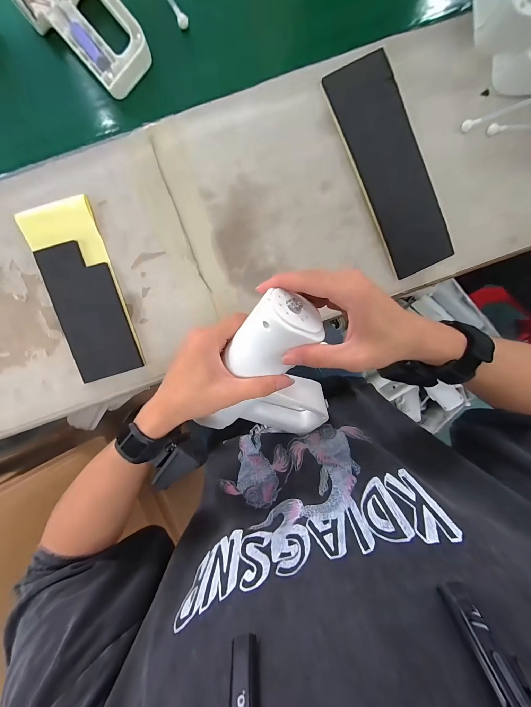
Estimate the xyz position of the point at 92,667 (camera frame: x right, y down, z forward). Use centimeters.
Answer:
(-13.4, 24.3, 20.3)

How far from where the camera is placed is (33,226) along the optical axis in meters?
0.36

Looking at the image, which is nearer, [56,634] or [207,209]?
[56,634]

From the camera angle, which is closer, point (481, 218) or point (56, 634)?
point (56, 634)

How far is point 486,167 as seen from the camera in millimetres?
388

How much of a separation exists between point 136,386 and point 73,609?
25.0 centimetres

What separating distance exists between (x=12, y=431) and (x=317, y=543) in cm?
45.1

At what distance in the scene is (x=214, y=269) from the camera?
395 millimetres

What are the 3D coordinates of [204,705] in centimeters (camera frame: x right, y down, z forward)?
(-3.6, 21.0, 15.6)

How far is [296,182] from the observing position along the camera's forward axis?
1.263 feet

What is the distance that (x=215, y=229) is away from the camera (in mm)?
390

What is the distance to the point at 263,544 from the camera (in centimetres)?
24.5

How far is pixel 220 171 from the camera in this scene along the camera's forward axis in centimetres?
37.4

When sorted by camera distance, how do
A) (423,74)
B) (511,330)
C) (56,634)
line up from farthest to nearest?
(511,330) > (423,74) > (56,634)

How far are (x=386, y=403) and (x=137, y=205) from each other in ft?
1.56

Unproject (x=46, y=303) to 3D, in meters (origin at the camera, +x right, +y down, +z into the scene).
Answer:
(-0.320, -0.073, 0.383)

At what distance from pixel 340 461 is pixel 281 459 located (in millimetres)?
85

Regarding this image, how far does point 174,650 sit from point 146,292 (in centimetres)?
38.5

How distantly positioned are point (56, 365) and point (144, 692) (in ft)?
1.26

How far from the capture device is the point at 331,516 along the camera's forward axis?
0.25m

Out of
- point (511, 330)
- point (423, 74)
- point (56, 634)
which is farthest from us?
point (511, 330)

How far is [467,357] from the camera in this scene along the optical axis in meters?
0.24
